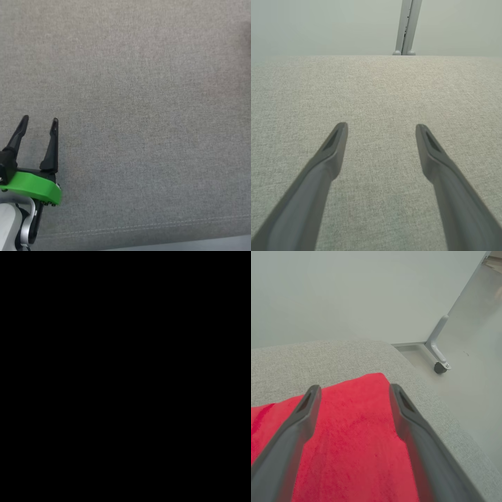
Prompt: The spot at pixel (290, 442) is how far from the camera in mm? Digits only.
Response: 66

Prompt: Depth-wise, which is further back, the spot at pixel (258, 326) or the spot at pixel (364, 315)?
Response: spot at pixel (364, 315)

Prompt: the spot at pixel (412, 300) vs the spot at pixel (452, 324), which is further away
Response: spot at pixel (452, 324)

